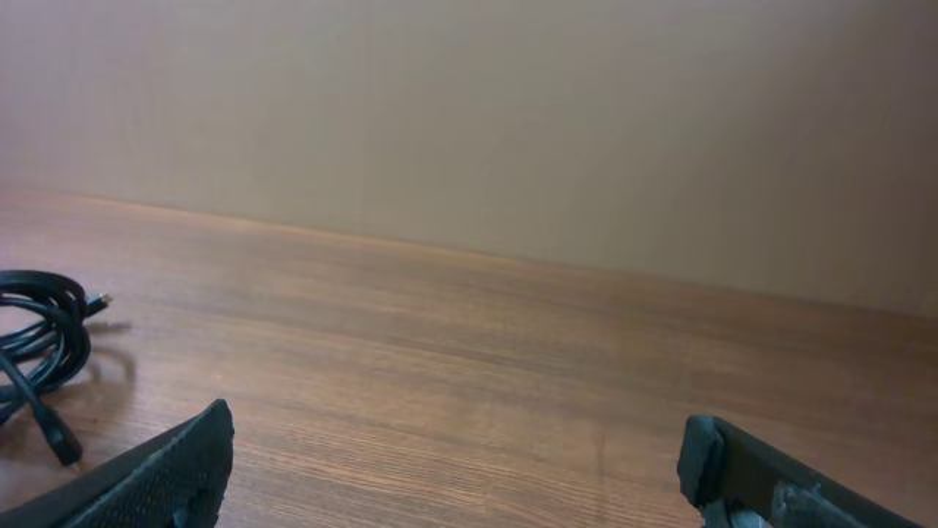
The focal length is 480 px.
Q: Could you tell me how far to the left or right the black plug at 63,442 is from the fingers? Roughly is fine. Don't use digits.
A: Twenty-four centimetres to the left
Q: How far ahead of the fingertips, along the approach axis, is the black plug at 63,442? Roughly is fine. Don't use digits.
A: Fourteen centimetres
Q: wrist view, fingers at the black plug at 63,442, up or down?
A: Down
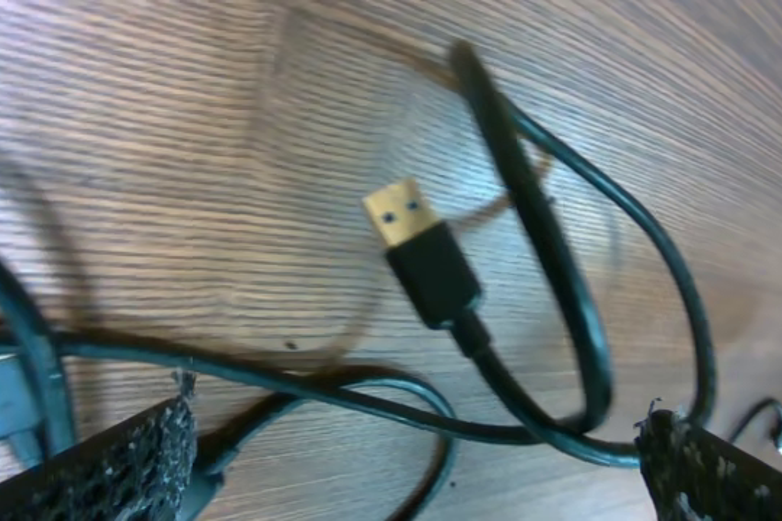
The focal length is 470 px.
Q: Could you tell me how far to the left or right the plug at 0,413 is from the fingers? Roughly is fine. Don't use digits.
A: Nine centimetres to the left
